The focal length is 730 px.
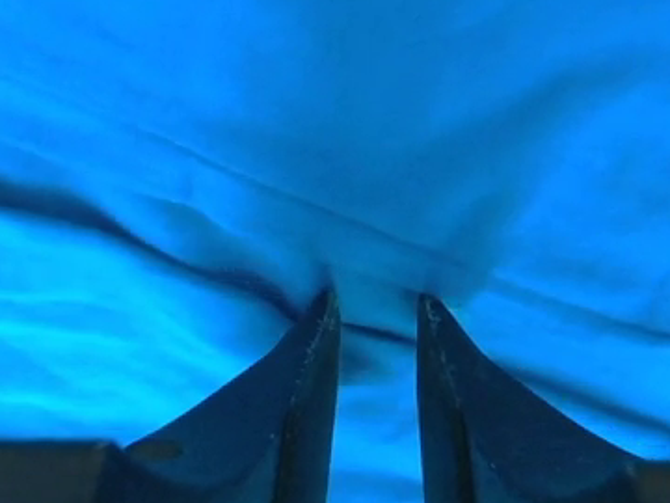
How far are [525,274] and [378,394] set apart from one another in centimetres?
4.8

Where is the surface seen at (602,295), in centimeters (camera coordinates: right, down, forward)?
(5.6, 0.9, 14.8)

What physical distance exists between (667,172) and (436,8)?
5.1 centimetres

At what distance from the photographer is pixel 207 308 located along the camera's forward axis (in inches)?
6.08

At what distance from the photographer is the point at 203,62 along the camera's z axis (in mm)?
121

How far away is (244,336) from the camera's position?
6.24 inches

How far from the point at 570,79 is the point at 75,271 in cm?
10.3

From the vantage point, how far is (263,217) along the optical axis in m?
0.141

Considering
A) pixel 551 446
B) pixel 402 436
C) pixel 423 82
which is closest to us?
pixel 551 446

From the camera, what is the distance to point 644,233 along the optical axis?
0.442 ft

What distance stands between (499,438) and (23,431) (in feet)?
0.475

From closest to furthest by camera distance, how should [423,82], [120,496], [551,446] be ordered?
[120,496], [551,446], [423,82]

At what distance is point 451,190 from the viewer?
0.135 m

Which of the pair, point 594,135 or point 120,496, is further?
point 594,135

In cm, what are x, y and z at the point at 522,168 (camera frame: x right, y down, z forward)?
(3.4, -1.5, 12.8)

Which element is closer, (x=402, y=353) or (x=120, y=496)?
(x=120, y=496)

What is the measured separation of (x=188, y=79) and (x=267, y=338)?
0.200 feet

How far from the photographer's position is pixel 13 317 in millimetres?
164

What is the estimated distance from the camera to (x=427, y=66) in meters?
0.119

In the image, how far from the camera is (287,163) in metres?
0.133

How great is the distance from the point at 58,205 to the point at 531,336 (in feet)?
0.327

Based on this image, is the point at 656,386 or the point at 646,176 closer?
the point at 646,176

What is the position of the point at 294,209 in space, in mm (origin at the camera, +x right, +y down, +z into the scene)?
(-7, -8, 139)
